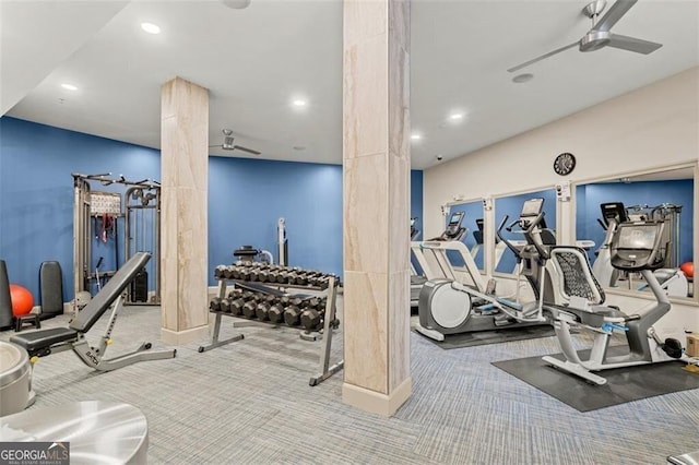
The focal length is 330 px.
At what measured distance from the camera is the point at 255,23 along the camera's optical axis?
9.35 feet

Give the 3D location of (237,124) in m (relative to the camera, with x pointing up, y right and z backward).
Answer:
(1.73, -1.80, -5.37)

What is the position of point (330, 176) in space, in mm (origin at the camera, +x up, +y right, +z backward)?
(1379, -469, -8172)

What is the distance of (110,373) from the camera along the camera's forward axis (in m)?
2.93

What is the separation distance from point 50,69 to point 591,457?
5032mm

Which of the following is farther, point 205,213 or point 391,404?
point 205,213

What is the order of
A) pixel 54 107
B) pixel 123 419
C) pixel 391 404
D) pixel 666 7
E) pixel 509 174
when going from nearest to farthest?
pixel 123 419
pixel 391 404
pixel 666 7
pixel 54 107
pixel 509 174

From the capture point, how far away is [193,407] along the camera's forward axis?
7.72ft

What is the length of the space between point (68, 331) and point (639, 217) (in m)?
6.15

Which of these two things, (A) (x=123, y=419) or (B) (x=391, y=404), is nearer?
(A) (x=123, y=419)

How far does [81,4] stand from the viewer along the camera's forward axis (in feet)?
7.35

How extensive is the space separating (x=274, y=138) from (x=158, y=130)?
188 cm

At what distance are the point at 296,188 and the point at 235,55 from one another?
183 inches

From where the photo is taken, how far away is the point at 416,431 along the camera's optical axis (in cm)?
205

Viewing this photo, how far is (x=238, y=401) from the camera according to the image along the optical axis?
96.1 inches

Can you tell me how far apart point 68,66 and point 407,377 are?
4.47m

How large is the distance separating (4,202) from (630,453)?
731 centimetres

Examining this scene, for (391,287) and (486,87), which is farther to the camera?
(486,87)

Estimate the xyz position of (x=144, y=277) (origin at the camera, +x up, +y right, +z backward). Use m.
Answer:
(-0.81, -3.64, -5.92)

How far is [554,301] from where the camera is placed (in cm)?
395

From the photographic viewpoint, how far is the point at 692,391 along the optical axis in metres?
2.61

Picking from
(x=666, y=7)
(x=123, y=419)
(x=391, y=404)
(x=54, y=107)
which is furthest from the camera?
(x=54, y=107)

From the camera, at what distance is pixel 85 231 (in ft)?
17.3
